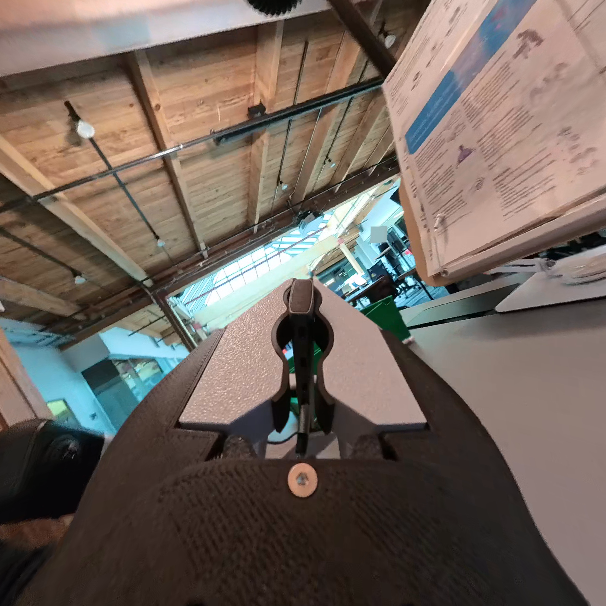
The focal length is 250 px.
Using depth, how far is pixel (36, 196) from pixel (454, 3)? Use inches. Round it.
Roughly 118 in.

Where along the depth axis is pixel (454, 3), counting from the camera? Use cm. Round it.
Roughly 37 cm.

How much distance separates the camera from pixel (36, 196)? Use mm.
Roughly 2096 mm.

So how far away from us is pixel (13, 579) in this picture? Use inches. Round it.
Roughly 10 in.

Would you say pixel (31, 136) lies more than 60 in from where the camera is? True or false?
True.

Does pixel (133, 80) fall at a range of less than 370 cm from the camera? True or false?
True.

